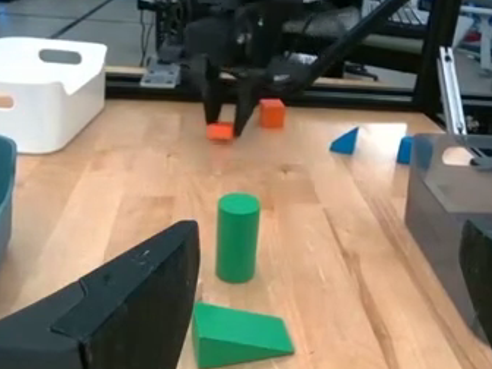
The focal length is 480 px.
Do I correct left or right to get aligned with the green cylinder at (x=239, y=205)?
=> left
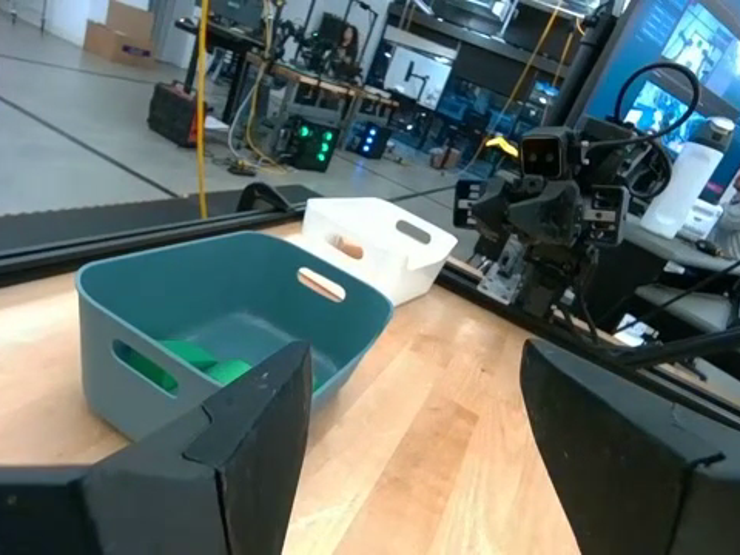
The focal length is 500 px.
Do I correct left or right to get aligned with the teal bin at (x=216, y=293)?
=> left
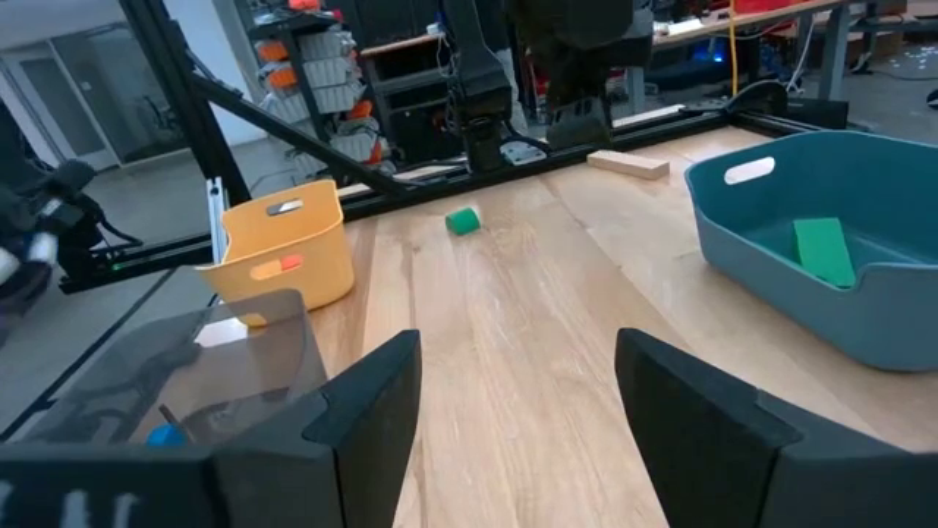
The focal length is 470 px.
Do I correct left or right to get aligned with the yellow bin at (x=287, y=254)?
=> left
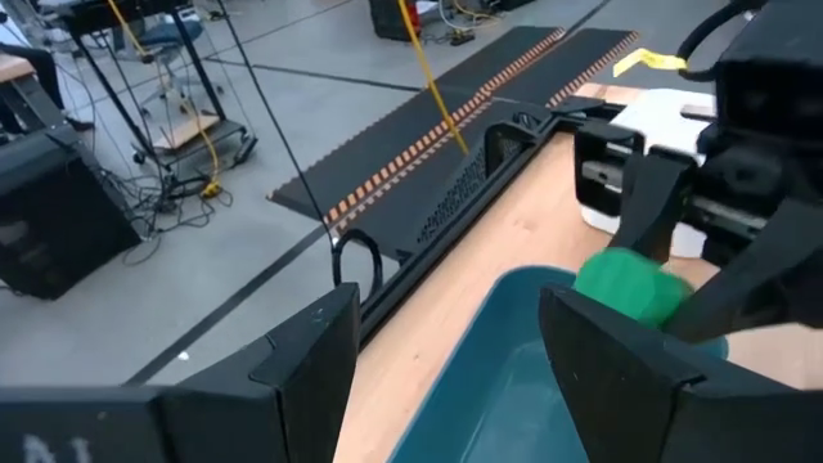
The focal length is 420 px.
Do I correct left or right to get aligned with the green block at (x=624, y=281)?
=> right
